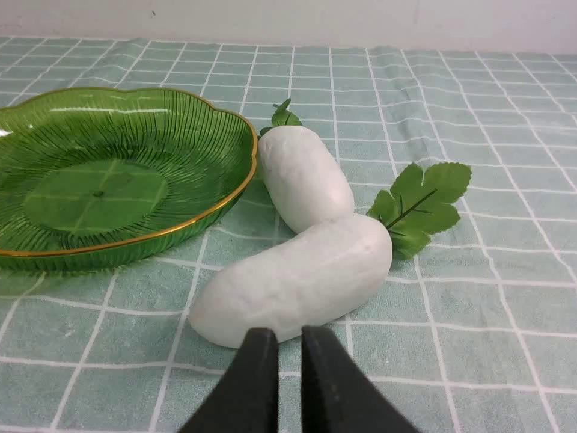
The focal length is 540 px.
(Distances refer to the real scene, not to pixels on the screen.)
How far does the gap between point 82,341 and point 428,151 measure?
0.345 metres

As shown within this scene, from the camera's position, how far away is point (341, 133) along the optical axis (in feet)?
1.771

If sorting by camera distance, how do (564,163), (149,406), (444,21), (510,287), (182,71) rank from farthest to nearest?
(444,21) > (182,71) > (564,163) > (510,287) > (149,406)

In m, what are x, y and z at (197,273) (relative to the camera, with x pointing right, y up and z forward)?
(-0.060, -0.037, 0.356)

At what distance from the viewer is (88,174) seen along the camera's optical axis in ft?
1.494

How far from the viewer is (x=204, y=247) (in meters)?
0.377

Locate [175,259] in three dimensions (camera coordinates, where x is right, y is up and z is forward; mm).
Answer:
(-76, -29, 364)

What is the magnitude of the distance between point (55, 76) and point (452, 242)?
1.640 ft

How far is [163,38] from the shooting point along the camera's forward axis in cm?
75.9

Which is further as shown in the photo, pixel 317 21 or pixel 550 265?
pixel 317 21

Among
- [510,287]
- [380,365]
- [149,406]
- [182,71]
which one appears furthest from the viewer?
[182,71]

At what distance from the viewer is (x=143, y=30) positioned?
0.752 meters

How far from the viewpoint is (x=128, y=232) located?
39.1cm

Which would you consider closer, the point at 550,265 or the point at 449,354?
the point at 449,354

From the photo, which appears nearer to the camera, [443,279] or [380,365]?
[380,365]

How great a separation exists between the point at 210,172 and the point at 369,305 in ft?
0.624

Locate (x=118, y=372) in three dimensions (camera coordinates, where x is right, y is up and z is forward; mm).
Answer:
(-91, -84, 290)

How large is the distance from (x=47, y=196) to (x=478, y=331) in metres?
0.329

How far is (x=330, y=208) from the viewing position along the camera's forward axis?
36.2cm

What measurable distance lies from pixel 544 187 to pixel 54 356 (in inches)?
15.37

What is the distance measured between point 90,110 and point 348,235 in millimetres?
292

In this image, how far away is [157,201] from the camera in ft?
1.399

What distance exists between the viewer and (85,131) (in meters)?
0.483
